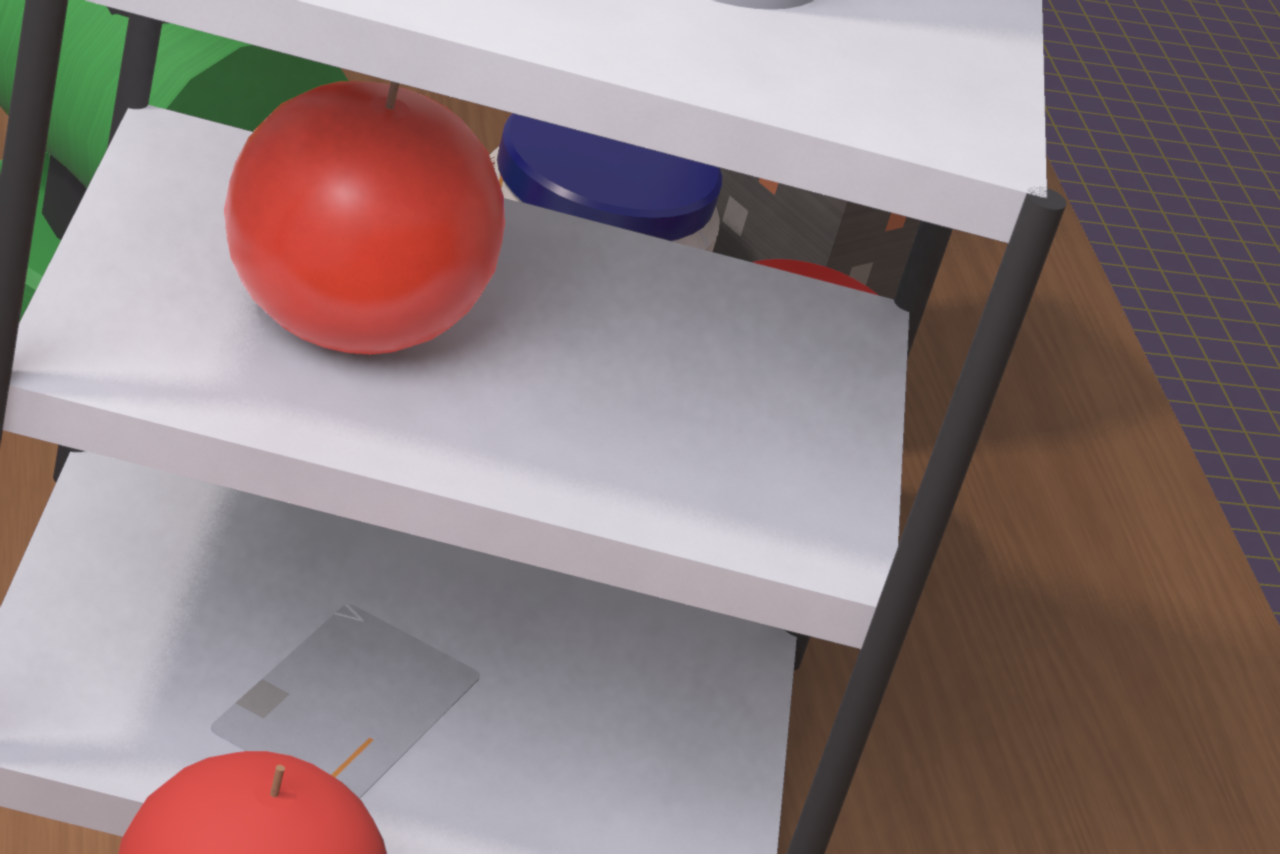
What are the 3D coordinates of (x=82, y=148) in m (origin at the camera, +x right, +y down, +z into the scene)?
(-0.199, -0.100, 1.107)

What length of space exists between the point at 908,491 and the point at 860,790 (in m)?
0.19

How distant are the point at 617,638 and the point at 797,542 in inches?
7.31

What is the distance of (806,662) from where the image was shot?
3.645ft

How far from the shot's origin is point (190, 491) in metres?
1.08

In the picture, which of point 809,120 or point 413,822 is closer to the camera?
point 809,120

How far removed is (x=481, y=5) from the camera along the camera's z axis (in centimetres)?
81.5

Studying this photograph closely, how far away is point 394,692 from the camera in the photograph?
3.340 feet

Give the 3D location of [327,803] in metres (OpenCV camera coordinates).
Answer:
(-0.089, 0.108, 0.885)

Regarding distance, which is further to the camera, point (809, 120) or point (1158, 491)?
point (1158, 491)

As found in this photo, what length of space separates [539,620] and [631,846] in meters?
0.11

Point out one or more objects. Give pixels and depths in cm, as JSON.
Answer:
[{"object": "card", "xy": [348, 699], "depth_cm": 101.0}]

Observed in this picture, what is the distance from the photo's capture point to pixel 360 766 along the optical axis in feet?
3.23

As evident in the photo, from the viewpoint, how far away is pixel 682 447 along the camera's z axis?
923mm

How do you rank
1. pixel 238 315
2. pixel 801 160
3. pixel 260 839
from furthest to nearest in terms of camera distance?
pixel 238 315 > pixel 260 839 > pixel 801 160

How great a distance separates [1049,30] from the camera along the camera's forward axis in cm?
321.3

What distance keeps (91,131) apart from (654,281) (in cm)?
23.2

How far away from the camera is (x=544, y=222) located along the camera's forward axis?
1.01 meters
